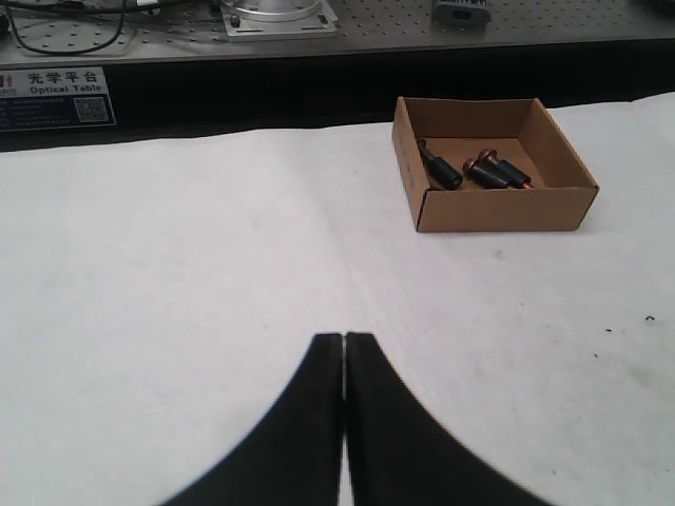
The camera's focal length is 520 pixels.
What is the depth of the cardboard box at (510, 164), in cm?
45.8
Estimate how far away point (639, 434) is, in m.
0.33
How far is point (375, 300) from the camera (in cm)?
39.7
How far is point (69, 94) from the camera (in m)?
0.54
